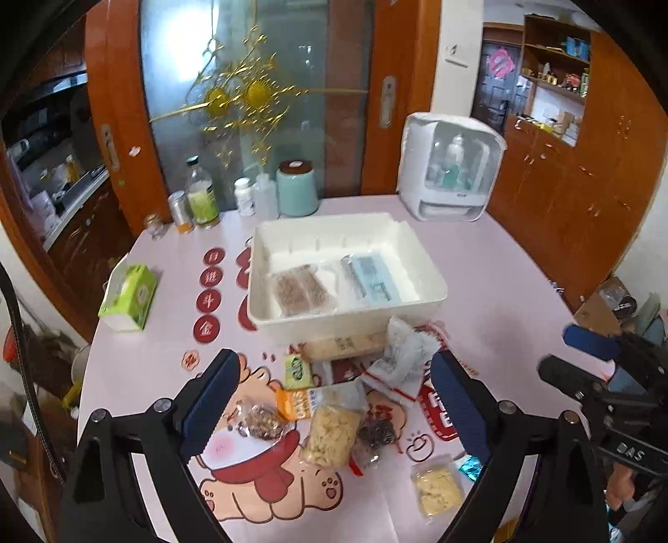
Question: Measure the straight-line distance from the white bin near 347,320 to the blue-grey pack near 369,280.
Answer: 5.0 inches

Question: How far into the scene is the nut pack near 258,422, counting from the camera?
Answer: 11.6 inches

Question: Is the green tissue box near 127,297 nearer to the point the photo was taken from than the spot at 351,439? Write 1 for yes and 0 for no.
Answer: 0

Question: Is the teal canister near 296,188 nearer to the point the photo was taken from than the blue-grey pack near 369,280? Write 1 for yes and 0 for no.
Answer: 0

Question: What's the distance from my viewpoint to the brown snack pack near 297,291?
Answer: 17.0 inches

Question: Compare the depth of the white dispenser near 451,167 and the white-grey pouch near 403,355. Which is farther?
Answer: the white dispenser

